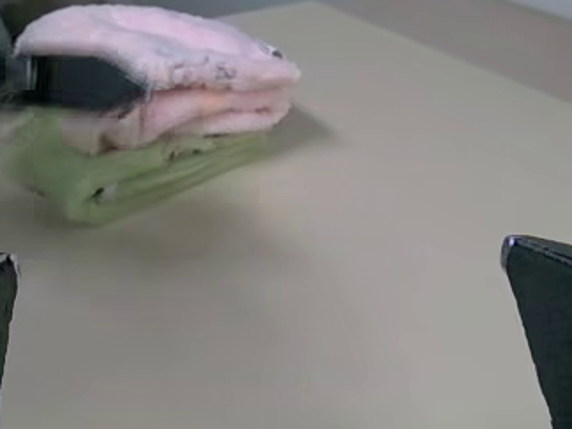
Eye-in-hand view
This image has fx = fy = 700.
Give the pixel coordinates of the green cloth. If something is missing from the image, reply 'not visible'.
(x=142, y=170)
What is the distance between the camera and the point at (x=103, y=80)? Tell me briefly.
Around 0.298 metres.
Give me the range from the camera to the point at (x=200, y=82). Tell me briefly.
0.442 metres, roughly.
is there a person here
no
